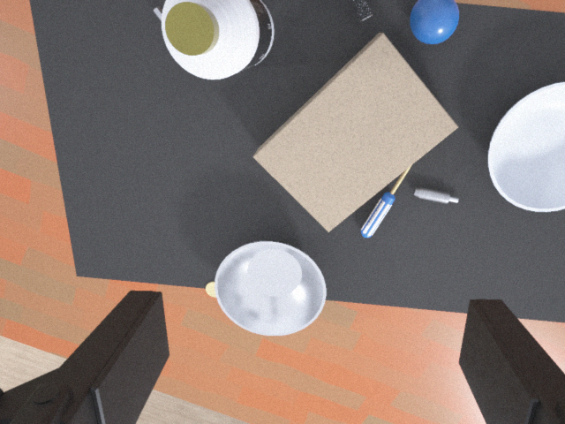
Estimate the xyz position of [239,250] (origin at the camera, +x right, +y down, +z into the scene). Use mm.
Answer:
(-43, 39, 427)

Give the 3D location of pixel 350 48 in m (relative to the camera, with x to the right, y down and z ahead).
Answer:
(0.063, -0.150, 0.375)

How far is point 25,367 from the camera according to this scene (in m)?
1.738

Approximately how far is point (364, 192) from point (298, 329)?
17.4 cm

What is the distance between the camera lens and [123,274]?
50.4cm

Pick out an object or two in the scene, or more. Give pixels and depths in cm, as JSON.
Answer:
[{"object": "screwdriver", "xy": [380, 209], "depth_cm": 42.1}, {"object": "ball", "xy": [433, 20], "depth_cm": 32.3}, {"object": "box", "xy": [356, 134], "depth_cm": 37.1}, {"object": "bowl", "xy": [270, 288], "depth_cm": 48.4}, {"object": "coin", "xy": [210, 289], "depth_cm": 49.6}, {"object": "plug", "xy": [434, 195], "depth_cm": 41.0}]

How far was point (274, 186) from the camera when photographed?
0.438m

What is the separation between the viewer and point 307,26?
1.222 feet

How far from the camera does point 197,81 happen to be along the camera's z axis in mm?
404

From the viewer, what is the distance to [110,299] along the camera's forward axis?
0.521 metres

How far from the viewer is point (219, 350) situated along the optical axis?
53.5 centimetres

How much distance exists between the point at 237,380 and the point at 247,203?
254 mm

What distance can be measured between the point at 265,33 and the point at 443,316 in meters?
0.367

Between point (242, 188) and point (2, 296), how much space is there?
34.0 cm

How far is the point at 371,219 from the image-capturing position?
42.8 cm

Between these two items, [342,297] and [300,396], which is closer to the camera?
[342,297]
